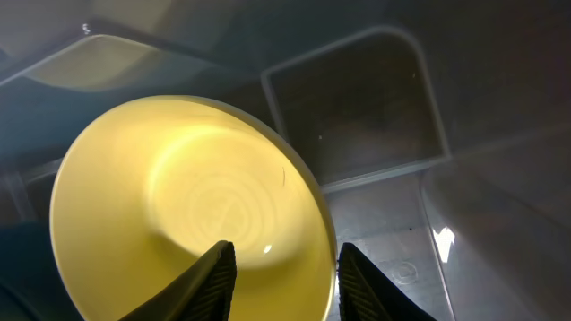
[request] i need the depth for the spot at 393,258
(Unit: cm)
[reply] The camera is 15.7 cm from the spot at 393,258.
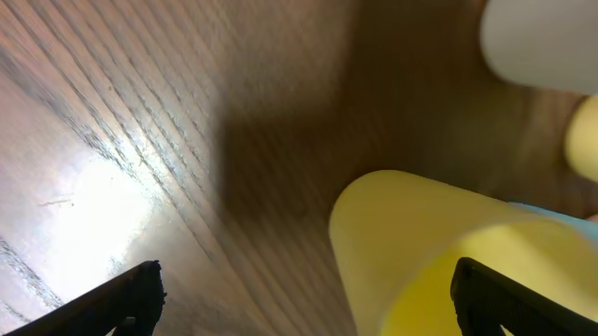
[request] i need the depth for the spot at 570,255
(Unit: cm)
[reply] The camera is 9.5 cm from the spot at 570,255.
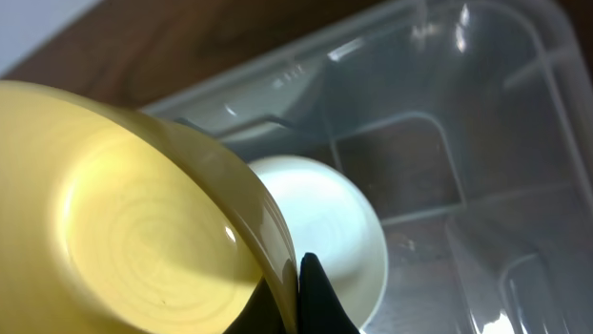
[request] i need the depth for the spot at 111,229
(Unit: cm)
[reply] The camera is 12.5 cm from the spot at 111,229.
